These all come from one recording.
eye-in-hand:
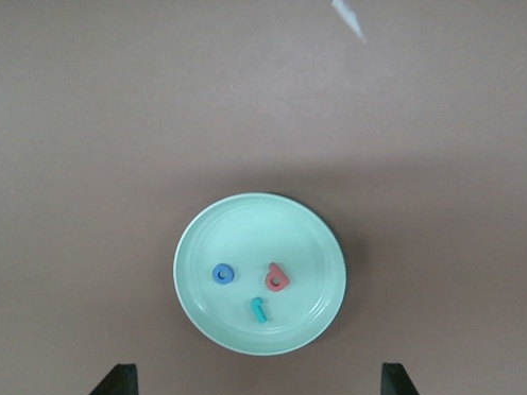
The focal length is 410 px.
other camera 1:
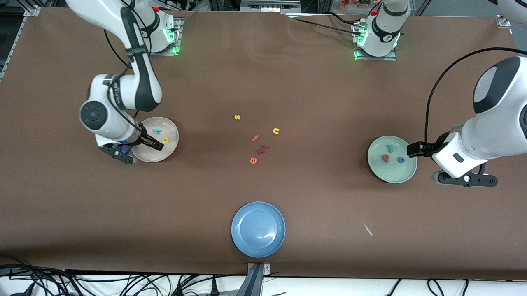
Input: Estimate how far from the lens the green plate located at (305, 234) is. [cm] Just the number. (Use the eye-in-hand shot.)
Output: 47.0
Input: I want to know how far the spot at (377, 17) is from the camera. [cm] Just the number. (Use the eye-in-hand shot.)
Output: 42.1
